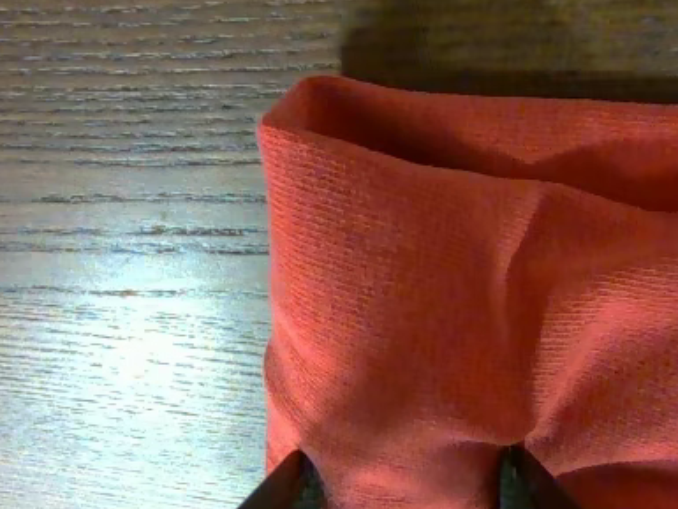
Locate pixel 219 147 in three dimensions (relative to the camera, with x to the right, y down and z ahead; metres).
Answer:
(-0.020, -0.019, 0.104)

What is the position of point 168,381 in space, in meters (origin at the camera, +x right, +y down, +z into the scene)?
(-0.038, 0.029, 0.135)

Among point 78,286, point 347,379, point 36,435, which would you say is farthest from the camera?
point 36,435

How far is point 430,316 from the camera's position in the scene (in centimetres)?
8.4

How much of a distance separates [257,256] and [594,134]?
0.210 ft

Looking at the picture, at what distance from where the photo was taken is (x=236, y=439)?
139mm

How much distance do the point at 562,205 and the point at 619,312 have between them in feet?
0.060

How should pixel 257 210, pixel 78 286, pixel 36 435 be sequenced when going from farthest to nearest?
pixel 36 435 → pixel 78 286 → pixel 257 210

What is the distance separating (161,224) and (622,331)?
85 millimetres

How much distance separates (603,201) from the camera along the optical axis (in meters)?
0.081

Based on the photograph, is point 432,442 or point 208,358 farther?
point 208,358

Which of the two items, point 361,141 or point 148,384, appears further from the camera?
point 148,384

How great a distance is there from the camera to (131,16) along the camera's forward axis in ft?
0.318

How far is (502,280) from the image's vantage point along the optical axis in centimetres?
8.4

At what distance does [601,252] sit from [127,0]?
0.083 meters

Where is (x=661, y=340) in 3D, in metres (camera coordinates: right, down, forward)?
(0.049, 0.013, 0.082)

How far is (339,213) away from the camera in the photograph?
81 mm

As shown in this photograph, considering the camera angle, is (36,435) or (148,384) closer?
(148,384)

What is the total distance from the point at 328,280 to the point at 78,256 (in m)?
0.065

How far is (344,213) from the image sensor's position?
8.1 centimetres

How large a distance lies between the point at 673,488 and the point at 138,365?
0.113 m

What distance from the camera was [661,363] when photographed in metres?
0.083

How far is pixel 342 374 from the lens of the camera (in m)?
0.087
